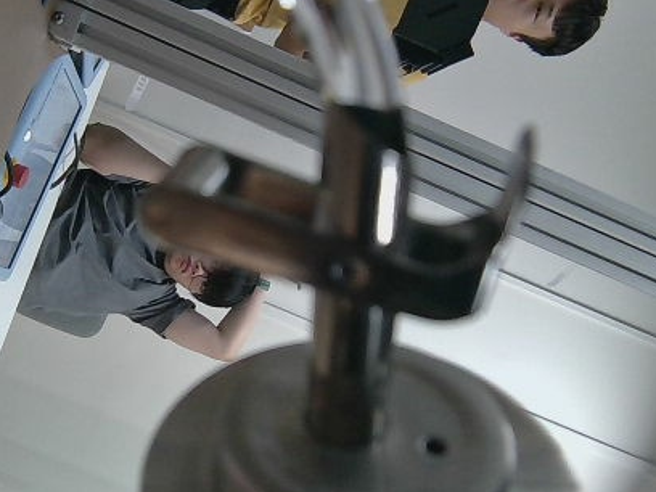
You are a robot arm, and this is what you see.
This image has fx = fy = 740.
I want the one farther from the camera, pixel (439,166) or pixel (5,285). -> Pixel (5,285), it's more distant.
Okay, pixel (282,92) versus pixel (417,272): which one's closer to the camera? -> Pixel (417,272) is closest.
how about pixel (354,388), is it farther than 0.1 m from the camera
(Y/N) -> Y
